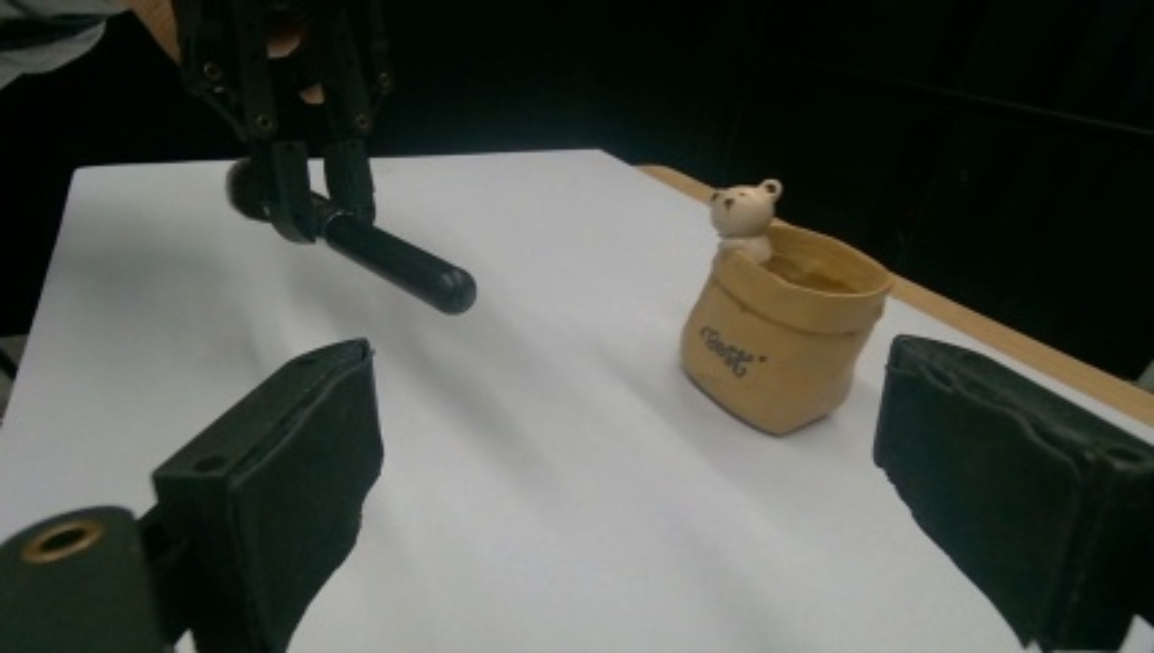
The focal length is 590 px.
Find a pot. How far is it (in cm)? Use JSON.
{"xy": [785, 338], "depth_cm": 25.5}
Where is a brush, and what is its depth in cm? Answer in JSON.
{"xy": [401, 268], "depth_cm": 20.9}
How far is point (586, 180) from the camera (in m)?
0.60
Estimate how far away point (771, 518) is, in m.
0.23
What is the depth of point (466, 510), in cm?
22.0
